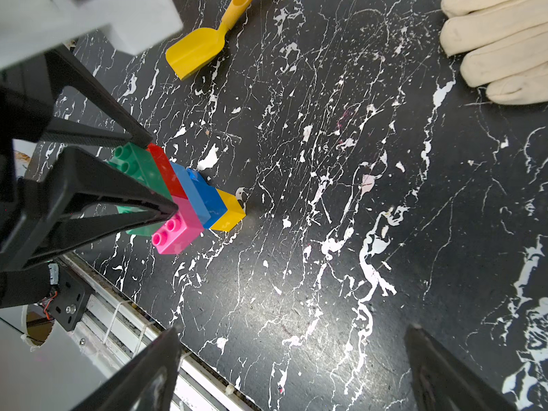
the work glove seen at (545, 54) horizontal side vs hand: Right.
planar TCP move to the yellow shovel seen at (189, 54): Left: 16 centimeters / up: 13 centimeters.
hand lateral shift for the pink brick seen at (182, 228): Left: 9 centimeters.
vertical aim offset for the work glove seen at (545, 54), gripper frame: Up: 11 centimeters.
